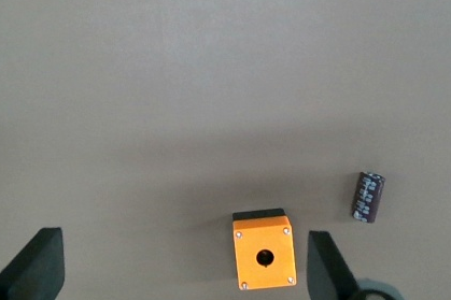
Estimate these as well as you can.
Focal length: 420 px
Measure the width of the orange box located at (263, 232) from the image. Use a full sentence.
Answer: Measured across, the orange box located at (263, 232) comes to 7.2 cm.
